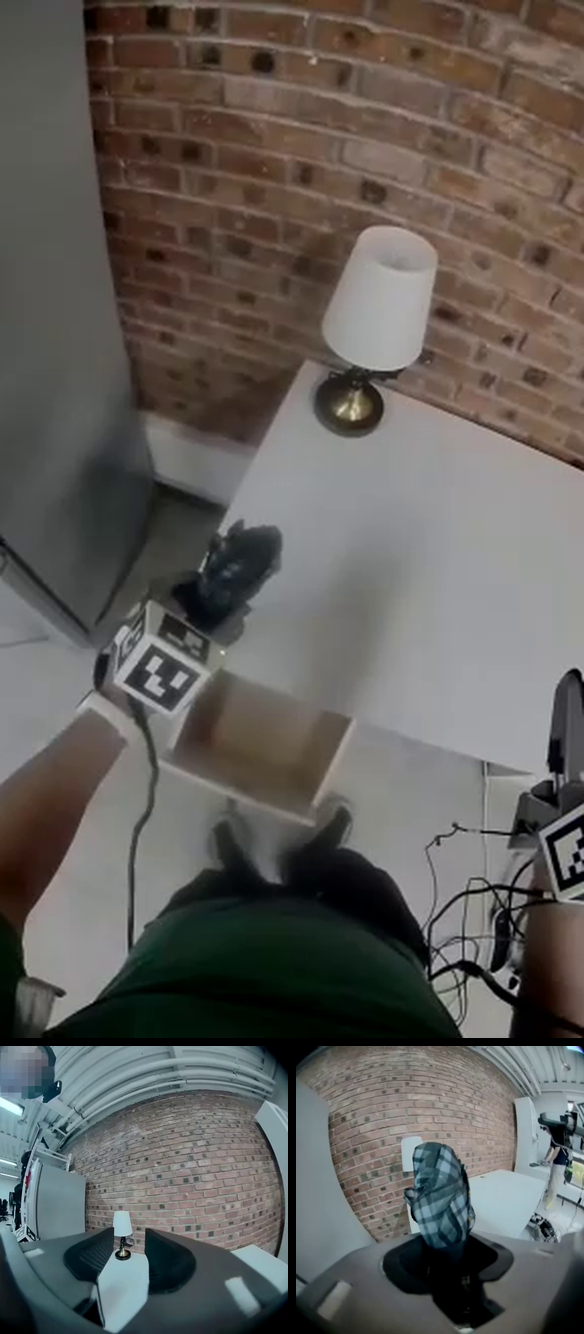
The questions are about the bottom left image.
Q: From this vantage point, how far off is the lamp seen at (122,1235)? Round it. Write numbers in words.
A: twenty-one inches
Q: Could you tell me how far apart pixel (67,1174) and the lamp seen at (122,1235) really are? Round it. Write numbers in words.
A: twenty-nine inches
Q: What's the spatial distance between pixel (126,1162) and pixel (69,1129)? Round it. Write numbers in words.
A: fifty-three inches
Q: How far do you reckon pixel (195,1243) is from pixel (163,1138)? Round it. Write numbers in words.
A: thirty-two inches
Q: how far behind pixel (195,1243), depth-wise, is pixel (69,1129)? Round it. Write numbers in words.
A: thirty-four inches
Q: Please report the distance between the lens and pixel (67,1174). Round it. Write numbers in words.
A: twenty-three inches
